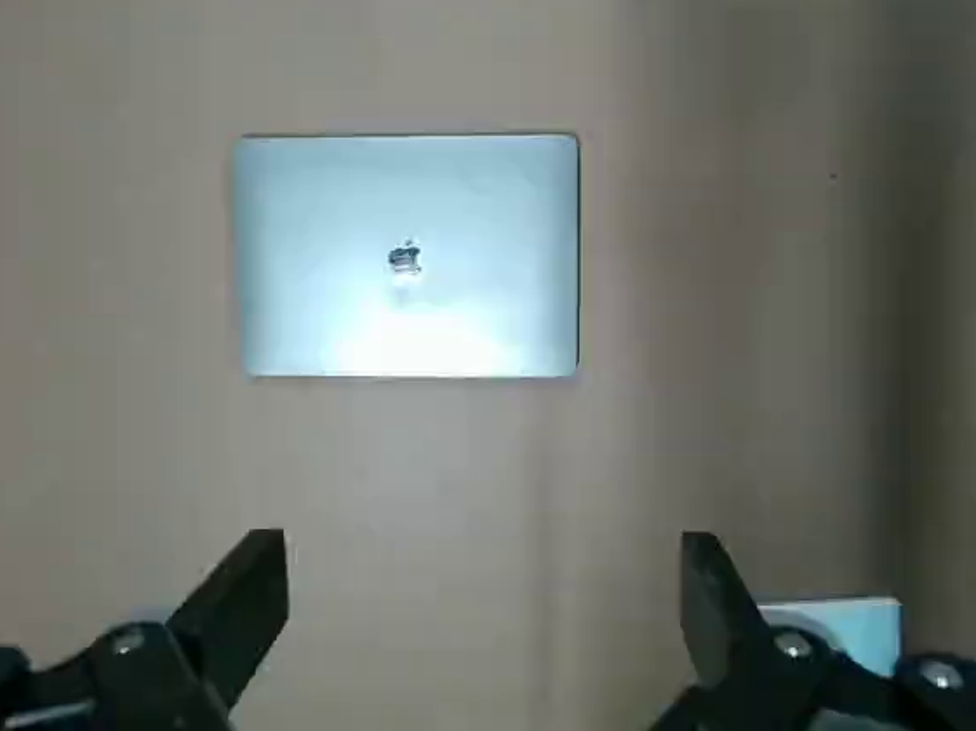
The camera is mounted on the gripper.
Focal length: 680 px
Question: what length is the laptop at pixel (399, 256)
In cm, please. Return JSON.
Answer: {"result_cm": 31.0}

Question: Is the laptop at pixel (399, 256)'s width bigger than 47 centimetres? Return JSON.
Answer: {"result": false}

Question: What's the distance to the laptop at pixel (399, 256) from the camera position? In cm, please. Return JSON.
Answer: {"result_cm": 60.6}

